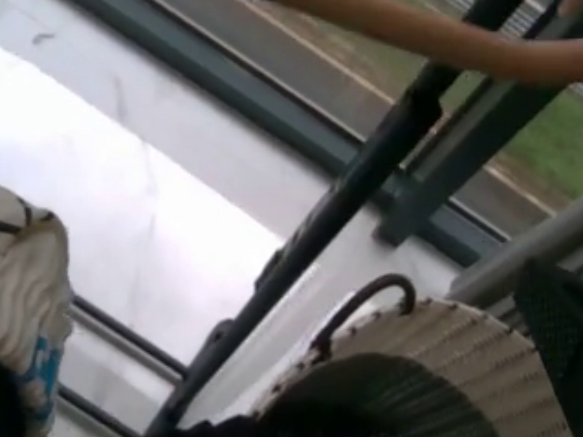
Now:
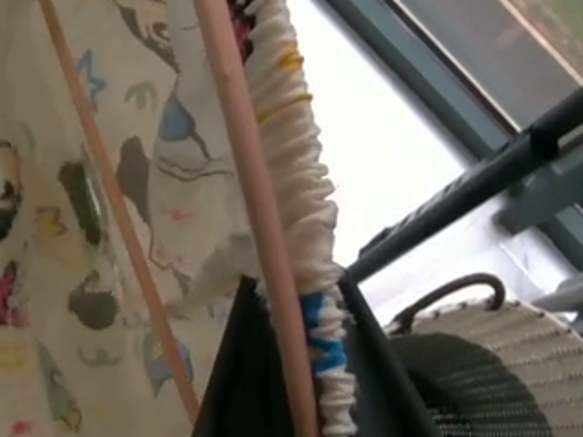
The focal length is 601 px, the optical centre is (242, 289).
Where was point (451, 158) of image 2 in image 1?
[319, 186]
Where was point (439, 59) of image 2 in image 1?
[283, 95]
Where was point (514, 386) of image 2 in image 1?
[445, 390]
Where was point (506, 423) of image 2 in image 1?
[446, 431]
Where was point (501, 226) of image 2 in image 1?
[383, 241]
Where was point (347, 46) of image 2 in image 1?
[192, 98]
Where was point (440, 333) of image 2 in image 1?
[359, 353]
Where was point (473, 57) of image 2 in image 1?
[315, 87]
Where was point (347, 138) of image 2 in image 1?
[213, 186]
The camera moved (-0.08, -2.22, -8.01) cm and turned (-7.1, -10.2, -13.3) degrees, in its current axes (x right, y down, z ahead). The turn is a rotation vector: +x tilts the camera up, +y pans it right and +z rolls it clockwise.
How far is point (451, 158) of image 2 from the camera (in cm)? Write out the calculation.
In image 1: (319, 186)
Lens distortion: small
With the camera's turn undone = (319, 186) rotated by (7.1, 10.2, 13.3) degrees = (467, 137)
Parallax in y = 137 − 158 = -21 px
Pixels from centre = 137 − 289 = -152 px
Depth = (focal length × move down − pixels from centre × move ahead) ÷ parallax = (601 × (-2.22) − (-152) × (-8.01)) ÷ (-21) = (-1334.22 − 1217.52) ÷ (-21) = -2551.74 ÷ (-21) = 121.5 cm
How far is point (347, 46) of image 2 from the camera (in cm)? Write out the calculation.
In image 1: (192, 98)
Lens distortion: small
With the camera's turn undone = (192, 98) rotated by (7.1, 10.2, 13.3) degrees = (356, 17)
Parallax in y = 17 − 46 = -29 px
Pixels from centre = 17 − 289 = -272 px
Depth = (focal length × move down − pixels from centre × move ahead) ÷ parallax = (601 × (-2.22) − (-272) × (-8.01)) ÷ (-29) = (-1334.22 − 2178.72) ÷ (-29) = -3512.94 ÷ (-29) = 121.1 cm
